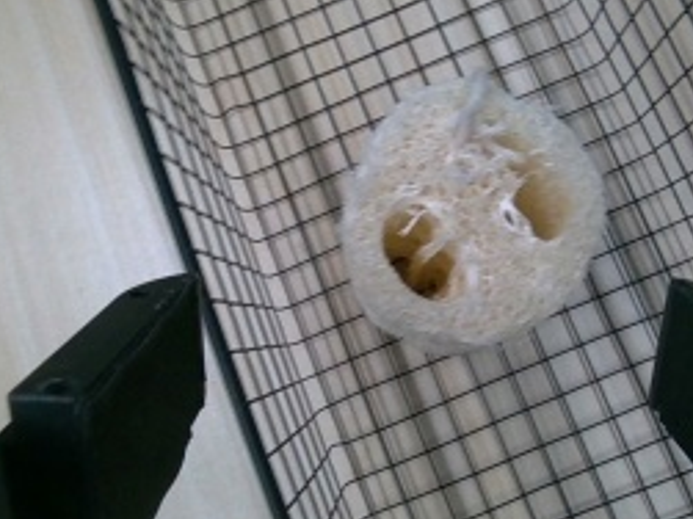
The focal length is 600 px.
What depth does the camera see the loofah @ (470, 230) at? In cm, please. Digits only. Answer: 13.9
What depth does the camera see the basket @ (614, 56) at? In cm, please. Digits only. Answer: 22.1
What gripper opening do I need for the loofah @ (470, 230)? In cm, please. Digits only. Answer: 6.1
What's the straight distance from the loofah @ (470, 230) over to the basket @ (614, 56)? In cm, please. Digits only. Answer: 12.7
